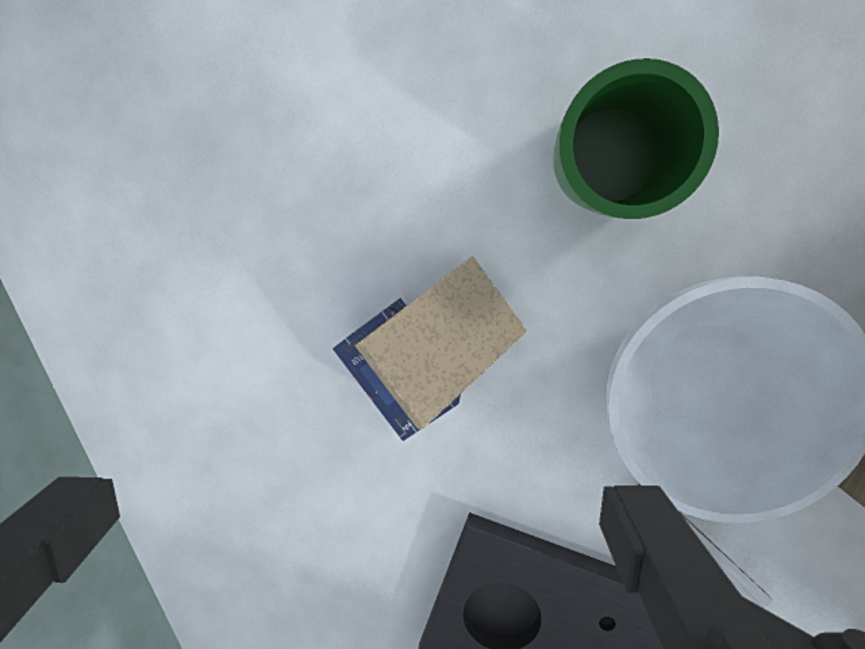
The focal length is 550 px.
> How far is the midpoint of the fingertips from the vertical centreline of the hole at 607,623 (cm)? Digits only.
16.7
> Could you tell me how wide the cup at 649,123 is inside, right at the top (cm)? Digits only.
4.4
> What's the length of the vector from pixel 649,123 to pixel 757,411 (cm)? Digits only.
13.9
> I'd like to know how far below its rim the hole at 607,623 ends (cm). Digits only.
0.5
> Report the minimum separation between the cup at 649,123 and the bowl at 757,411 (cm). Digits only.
3.4
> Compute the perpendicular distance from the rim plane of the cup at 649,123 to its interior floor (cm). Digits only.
4.9
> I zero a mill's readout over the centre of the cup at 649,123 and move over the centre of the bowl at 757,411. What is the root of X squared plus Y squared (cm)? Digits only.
11.1
